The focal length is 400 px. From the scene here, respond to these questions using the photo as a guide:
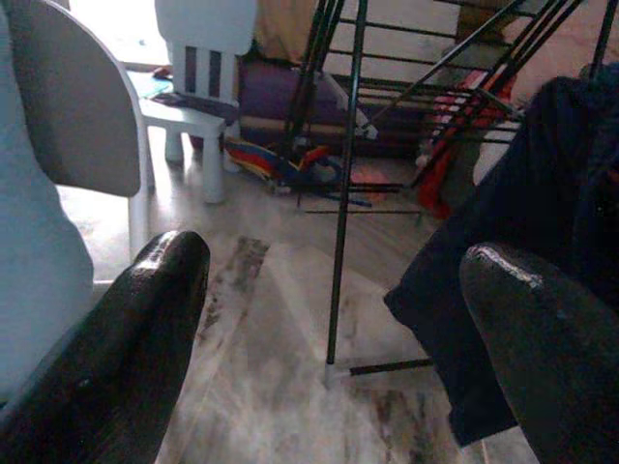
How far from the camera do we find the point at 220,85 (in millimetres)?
1311

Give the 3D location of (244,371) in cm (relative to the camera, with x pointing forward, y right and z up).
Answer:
(84.9, -14.8, -30.2)

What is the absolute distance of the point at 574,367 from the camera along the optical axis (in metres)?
0.062

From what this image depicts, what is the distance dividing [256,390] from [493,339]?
811 millimetres

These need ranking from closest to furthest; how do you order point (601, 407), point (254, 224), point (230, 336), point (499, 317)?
point (601, 407), point (499, 317), point (230, 336), point (254, 224)

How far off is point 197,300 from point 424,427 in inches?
34.06

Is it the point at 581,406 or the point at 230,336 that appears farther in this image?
the point at 230,336

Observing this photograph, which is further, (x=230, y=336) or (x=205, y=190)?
(x=205, y=190)

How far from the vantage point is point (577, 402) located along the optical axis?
6.3cm

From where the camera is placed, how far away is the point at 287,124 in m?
1.114

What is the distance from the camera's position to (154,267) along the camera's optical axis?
78 mm

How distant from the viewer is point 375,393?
33.82 inches

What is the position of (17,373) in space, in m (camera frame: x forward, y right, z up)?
(0.340, -0.254, -0.123)

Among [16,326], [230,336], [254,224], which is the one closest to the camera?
[16,326]

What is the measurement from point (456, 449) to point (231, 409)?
1.504 feet

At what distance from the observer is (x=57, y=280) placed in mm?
344

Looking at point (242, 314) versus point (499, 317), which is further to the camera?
point (242, 314)

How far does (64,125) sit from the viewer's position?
35.9 cm

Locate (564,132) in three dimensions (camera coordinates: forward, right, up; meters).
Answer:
(0.349, 0.223, 0.087)

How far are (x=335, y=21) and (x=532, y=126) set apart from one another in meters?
0.559

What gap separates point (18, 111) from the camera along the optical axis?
32.8 centimetres

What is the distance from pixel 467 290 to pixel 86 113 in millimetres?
380

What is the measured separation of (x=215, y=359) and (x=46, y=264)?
1.912 ft
